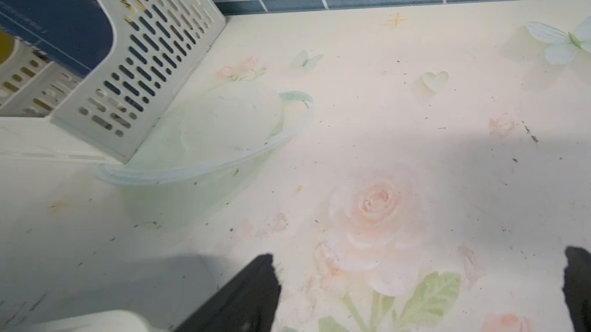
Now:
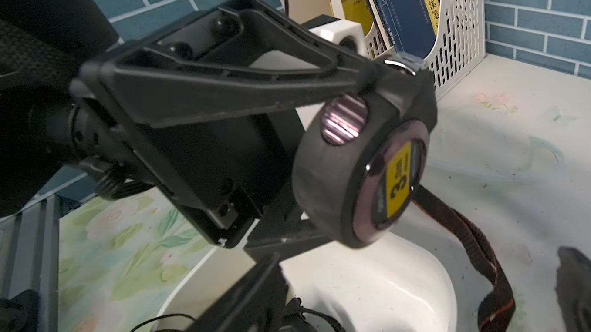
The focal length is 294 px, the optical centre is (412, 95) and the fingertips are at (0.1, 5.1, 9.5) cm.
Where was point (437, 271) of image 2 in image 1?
[129, 328]
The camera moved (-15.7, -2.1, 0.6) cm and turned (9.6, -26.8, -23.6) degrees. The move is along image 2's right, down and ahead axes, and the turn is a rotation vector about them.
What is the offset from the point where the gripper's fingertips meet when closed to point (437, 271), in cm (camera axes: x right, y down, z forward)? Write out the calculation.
Same point in image 1: (129, 328)
Lens distortion: small
Corrected for the turn = (129, 328) rotated by (-9.6, 26.8, 23.6) degrees = (248, 240)
Disparity in x = 248 - 437 = -189 px
Pixels from centre = 248 - 412 = -164 px
Depth = (focal length * move right - pixels from centre * move ahead) / disparity = (294 * (-15.7) - (-164) * 0.6) / (-189) = (-4615.8 - (-98.4)) / (-189) = -4517.4 / (-189) = 23.9 cm
Right of the camera ≈ 2.0 cm
Down from the camera ≈ 13.3 cm
From the fingertips = (right, down, depth) - fingertips = (2.0, 13.3, 23.9) - (0.1, 5.1, 9.5) = (1.9, 8.2, 14.4) cm
Between the fingers? no
